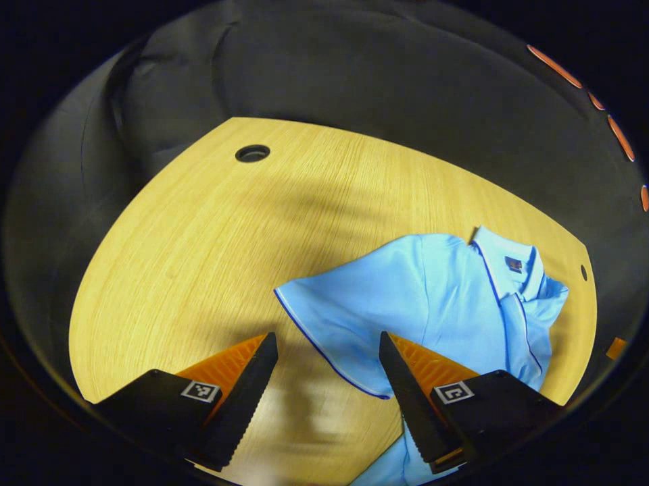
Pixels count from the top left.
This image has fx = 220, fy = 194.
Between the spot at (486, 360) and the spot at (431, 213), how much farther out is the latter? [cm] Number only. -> 12.0
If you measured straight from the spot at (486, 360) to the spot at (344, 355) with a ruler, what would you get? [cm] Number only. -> 16.3
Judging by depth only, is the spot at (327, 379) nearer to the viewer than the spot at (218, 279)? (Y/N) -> Y
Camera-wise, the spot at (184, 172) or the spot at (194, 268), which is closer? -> spot at (194, 268)
